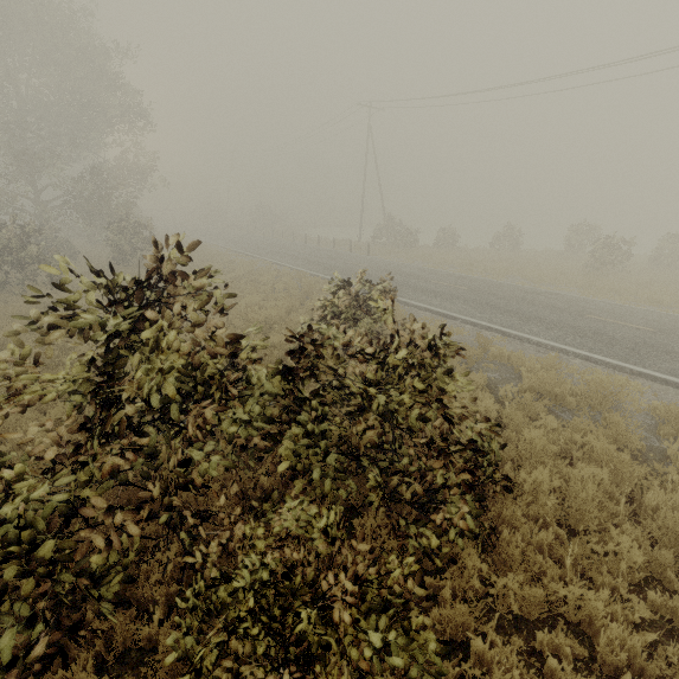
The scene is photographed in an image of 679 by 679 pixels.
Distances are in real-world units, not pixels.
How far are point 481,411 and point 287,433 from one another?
468 centimetres

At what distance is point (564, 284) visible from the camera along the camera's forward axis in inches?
803

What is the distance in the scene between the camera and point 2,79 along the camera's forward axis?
21818mm

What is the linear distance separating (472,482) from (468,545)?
2.26 feet

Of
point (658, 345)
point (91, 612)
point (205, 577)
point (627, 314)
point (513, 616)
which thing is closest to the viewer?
point (205, 577)

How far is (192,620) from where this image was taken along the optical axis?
2761 mm

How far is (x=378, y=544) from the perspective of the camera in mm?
4294

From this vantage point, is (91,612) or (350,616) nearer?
(350,616)

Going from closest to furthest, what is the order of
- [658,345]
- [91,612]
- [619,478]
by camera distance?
[91,612]
[619,478]
[658,345]

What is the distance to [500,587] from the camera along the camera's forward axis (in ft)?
13.2

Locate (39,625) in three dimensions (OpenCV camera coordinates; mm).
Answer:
(-2407, 2291, 2970)

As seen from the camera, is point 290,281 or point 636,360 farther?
point 290,281

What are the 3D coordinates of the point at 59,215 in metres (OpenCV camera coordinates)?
(-19.51, -8.68, 26.49)

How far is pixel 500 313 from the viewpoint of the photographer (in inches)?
552

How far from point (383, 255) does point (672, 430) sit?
2439 centimetres

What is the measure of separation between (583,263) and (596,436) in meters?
21.6

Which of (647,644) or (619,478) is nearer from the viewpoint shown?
(647,644)

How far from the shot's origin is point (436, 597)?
4270 millimetres

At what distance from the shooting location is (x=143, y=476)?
3780mm

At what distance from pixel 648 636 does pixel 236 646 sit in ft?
12.8

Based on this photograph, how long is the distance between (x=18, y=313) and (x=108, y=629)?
521 inches
